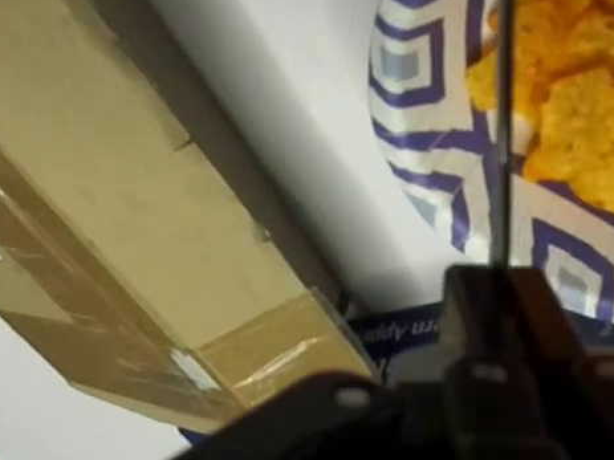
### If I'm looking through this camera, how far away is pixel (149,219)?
Around 271 mm.

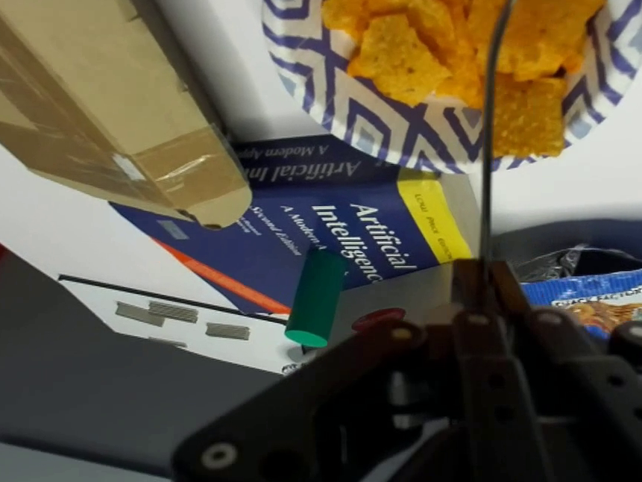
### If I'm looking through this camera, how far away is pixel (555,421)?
Around 93 mm.

